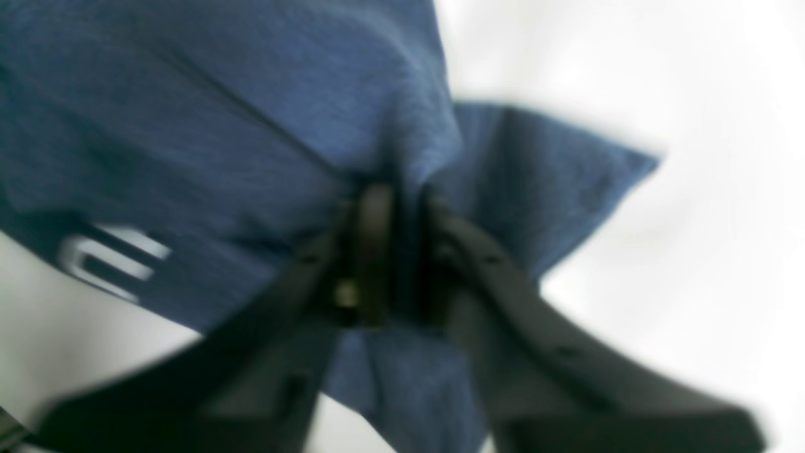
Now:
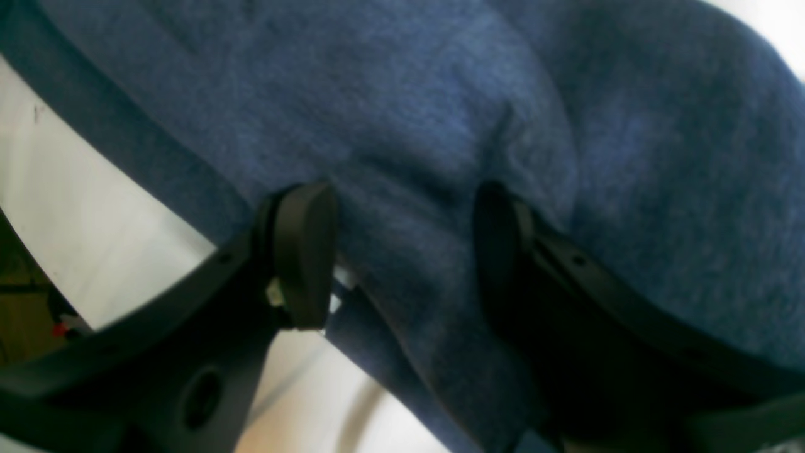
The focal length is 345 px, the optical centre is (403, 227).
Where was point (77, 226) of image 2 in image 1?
out of view
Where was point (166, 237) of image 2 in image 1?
out of view
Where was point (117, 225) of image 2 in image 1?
out of view
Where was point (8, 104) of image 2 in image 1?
out of view
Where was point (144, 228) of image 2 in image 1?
out of view
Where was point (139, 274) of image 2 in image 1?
out of view
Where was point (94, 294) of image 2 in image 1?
out of view
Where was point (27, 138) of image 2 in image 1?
out of view
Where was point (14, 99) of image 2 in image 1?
out of view
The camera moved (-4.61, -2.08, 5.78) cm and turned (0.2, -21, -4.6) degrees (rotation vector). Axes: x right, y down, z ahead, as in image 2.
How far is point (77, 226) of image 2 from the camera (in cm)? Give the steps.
Same point in image 1: out of view, so can't triangulate
Depth ≈ 22.7 cm
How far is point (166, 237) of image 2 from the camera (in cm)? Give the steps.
Same point in image 1: out of view, so can't triangulate
Depth ≈ 19.8 cm
